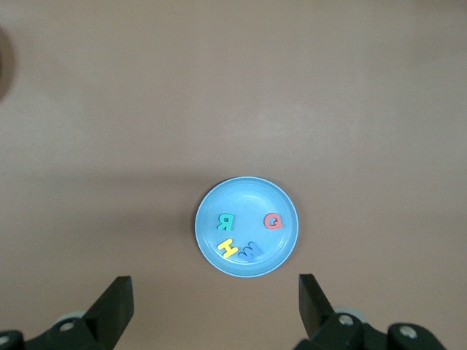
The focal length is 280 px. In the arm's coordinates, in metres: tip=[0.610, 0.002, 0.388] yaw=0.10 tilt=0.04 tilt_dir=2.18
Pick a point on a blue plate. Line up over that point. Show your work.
Blue plate: pixel (246, 218)
Going straight down, the gripper lands at: (231, 191)
Offset right in the image ≈ 0.029 m
Offset up in the image ≈ -0.054 m
Image right, in the arm's axes = (cos(yaw), sin(yaw)) = (cos(0.10), sin(0.10)) = (0.995, 0.100)
Image up, in the arm's axes = (-sin(yaw), cos(yaw)) = (-0.100, 0.995)
Move = offset right × image right + offset up × image up = 0.029 × (0.995, 0.100) + (-0.054) × (-0.100, 0.995) = (0.034, -0.051) m
Goal = tip + move = (0.610, 0.002) + (0.034, -0.051) = (0.644, -0.049) m
Distance to move = √(0.034² + (-0.051)²) = 0.061 m
Lined up already (within 0.02 m)? 0.061 ≥ 0.02, so no
